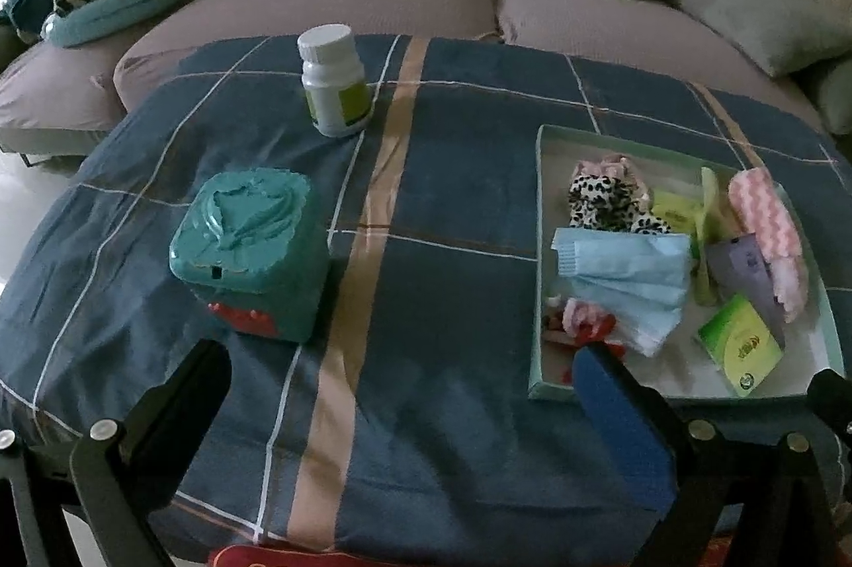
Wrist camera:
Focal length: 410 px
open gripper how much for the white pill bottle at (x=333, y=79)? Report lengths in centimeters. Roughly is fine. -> 6cm
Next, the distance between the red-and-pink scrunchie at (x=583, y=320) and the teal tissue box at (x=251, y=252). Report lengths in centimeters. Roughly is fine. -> It's about 19cm.
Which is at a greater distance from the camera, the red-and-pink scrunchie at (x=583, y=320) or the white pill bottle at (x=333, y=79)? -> The farther one is the white pill bottle.
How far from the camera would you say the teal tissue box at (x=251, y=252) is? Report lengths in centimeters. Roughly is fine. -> Estimated at 20cm.
